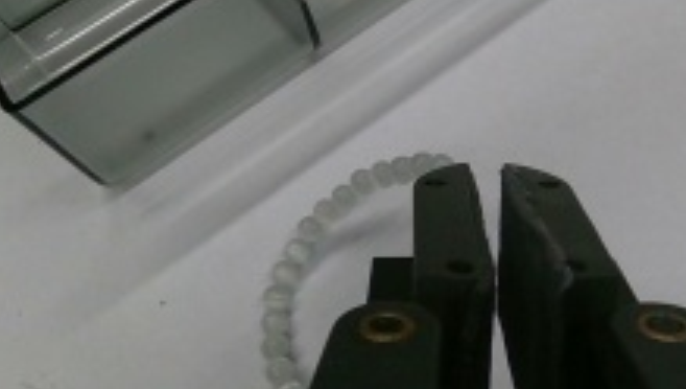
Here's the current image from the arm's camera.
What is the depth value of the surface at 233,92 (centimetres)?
17.1
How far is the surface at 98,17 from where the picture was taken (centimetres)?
19.5
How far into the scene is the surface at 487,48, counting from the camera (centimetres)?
17.4
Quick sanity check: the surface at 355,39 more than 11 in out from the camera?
No
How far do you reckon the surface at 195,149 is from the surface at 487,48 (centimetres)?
7.8
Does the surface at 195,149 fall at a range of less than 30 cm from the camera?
Yes
